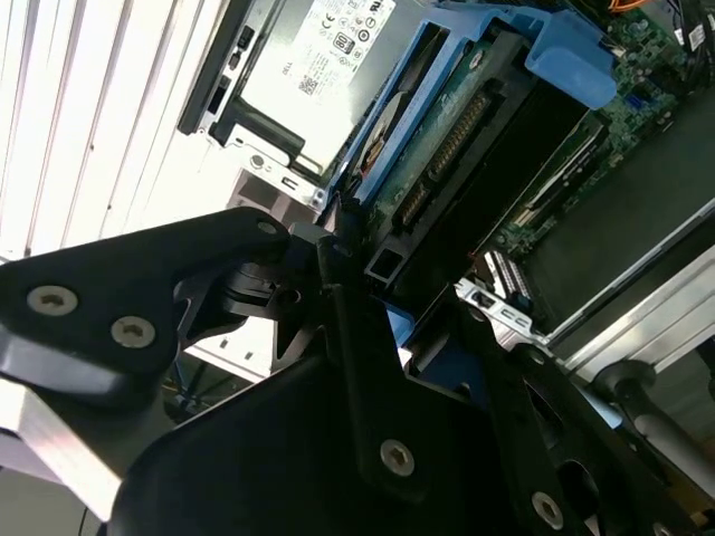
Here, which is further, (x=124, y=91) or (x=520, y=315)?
(x=124, y=91)

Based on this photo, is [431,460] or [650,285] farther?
[650,285]

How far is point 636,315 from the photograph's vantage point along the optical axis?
0.568m

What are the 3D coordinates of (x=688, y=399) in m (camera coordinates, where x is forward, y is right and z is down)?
(1.840, 1.401, 0.561)

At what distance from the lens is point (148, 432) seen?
0.066 m

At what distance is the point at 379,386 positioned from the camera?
0.250 ft

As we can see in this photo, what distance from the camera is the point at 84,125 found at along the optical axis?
47.9cm

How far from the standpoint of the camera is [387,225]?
0.415 ft

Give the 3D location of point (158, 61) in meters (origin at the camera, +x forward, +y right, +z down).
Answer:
(0.440, -0.198, -0.204)

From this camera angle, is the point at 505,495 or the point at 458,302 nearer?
the point at 505,495

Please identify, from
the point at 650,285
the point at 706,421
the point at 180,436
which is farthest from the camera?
the point at 706,421

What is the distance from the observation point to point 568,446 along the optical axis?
0.319 ft

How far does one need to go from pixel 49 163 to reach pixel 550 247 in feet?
1.869

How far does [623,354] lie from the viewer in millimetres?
605

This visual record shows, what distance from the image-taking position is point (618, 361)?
61.1cm

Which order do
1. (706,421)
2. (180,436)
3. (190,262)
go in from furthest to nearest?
(706,421) → (190,262) → (180,436)

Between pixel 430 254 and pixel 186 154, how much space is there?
438 mm

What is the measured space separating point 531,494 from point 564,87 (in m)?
0.083

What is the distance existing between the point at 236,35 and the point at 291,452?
27.0 cm

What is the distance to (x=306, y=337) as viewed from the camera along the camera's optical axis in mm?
99

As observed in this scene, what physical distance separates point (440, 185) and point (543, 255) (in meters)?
0.396

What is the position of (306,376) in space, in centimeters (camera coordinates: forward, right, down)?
(7.9, -0.9, 2.0)

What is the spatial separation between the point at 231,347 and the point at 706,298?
0.631 metres
